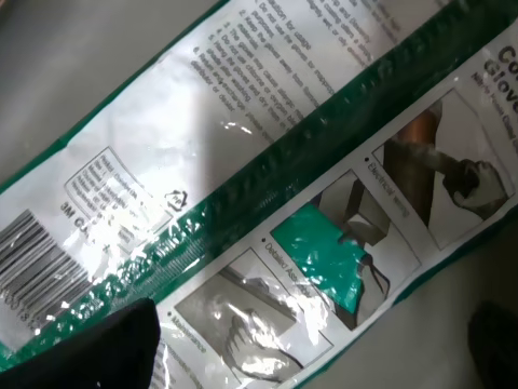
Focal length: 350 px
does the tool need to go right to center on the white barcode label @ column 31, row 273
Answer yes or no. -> No.
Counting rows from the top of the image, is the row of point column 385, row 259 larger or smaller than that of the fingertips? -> Smaller.
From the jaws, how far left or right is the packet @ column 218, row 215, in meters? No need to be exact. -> 0.03 meters left.
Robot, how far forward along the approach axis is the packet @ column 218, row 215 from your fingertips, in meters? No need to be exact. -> 0.04 meters.
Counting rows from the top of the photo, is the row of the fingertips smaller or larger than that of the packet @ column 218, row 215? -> Larger.
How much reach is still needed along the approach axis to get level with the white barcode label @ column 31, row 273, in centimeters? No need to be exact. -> 3 centimeters.
